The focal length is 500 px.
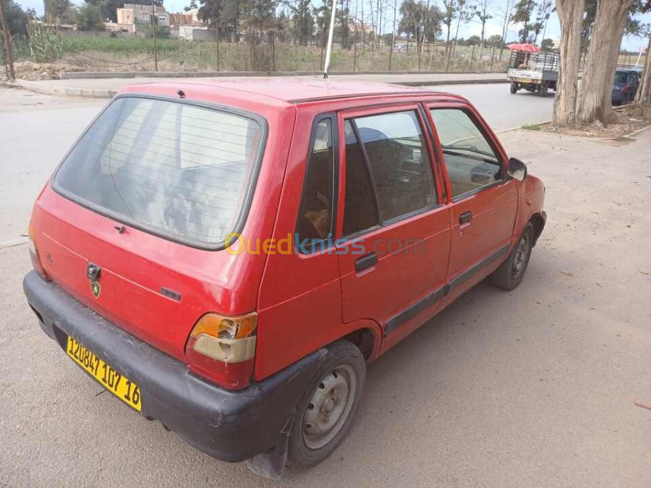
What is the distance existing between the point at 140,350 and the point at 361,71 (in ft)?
99.3

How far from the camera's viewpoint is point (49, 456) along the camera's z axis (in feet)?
7.80

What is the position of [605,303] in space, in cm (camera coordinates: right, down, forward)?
(245, 52, 438)

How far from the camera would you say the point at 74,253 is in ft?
7.68

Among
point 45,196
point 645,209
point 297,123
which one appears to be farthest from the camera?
point 645,209

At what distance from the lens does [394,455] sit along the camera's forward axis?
2.54 metres

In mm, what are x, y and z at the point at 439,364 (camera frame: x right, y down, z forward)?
(767, 808, 3365)

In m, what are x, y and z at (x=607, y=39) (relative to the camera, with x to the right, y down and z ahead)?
(7.69, -5.58, 13.69)

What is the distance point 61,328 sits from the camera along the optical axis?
7.89 feet

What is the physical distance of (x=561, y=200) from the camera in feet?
24.5

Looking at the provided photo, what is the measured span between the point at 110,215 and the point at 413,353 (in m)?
2.18

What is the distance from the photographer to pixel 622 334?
12.7 ft

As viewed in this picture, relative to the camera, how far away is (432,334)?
12.3 ft

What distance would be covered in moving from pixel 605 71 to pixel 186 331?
51.8 ft

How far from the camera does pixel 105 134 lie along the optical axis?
103 inches

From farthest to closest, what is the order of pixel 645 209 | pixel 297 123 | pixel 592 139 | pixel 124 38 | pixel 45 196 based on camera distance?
pixel 124 38
pixel 592 139
pixel 645 209
pixel 45 196
pixel 297 123

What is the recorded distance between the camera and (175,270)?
6.45 ft

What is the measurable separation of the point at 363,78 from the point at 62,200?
2483 centimetres

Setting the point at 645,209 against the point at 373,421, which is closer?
the point at 373,421

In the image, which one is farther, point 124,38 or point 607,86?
point 124,38

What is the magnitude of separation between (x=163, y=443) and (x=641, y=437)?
8.49 ft

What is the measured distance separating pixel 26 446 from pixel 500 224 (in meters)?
3.27

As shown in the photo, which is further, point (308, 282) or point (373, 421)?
point (373, 421)
